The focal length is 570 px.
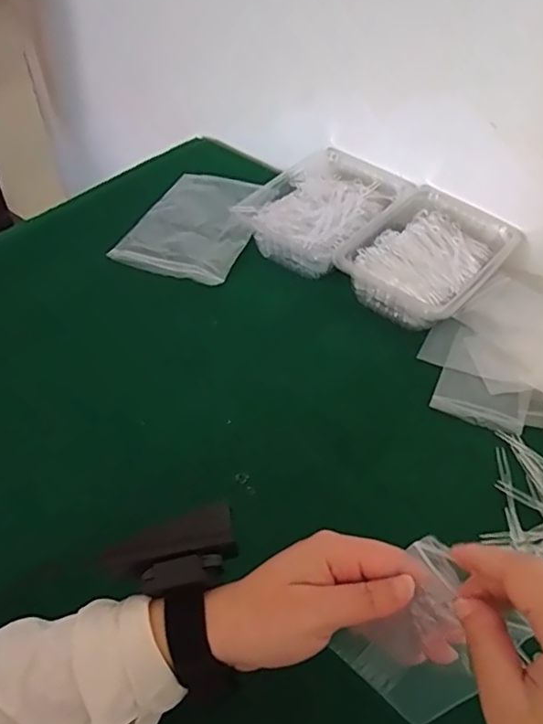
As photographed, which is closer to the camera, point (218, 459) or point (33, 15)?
point (218, 459)

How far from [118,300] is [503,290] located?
1.287ft

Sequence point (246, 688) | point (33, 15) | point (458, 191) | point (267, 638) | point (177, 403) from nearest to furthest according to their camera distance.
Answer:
point (267, 638), point (246, 688), point (177, 403), point (458, 191), point (33, 15)

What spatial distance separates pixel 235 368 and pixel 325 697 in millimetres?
304

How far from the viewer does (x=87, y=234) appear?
63.6cm

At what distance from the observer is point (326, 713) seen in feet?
1.437

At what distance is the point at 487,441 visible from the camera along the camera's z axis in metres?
0.474

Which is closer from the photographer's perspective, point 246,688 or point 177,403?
point 246,688

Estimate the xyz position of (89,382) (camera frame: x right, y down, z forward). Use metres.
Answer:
(-0.168, 0.022, 0.542)

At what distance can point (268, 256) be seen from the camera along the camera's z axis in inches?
24.91

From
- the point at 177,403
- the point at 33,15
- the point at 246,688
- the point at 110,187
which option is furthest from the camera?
the point at 33,15

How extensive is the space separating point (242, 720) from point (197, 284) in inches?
16.08

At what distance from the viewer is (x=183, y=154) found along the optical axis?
77.8 centimetres

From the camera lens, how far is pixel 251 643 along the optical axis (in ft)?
0.898

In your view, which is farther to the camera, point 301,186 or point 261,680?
point 301,186

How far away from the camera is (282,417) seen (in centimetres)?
49.9

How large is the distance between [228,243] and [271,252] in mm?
51

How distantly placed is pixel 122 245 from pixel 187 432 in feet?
0.737

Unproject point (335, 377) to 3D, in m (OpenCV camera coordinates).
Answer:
(0.061, 0.017, 0.535)

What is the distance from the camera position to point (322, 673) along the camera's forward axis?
0.451 meters

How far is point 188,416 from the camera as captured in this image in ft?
1.824

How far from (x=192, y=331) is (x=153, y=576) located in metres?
0.313

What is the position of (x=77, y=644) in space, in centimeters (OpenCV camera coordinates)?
(-10.1, 14.8, 28.8)
